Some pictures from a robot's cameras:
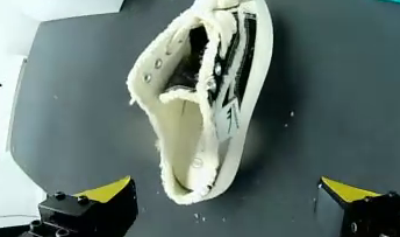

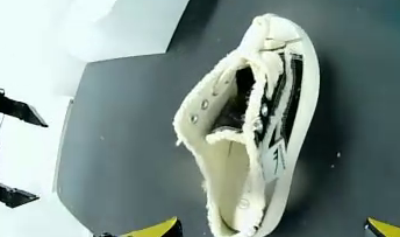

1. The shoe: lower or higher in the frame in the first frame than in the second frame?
Higher.
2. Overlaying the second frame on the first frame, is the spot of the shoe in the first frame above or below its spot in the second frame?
Above.
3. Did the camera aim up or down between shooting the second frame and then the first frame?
Down.
